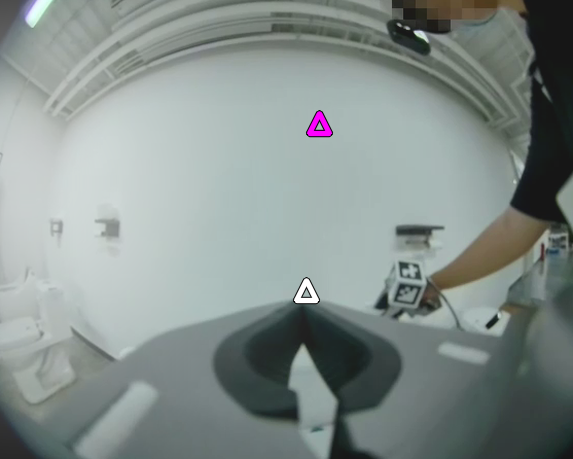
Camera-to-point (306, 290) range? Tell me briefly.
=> About 65.5 centimetres from the camera.
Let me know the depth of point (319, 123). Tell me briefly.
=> 71.0 centimetres from the camera.
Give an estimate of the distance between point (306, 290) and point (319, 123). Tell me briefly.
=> Best guess: 84.4 centimetres.
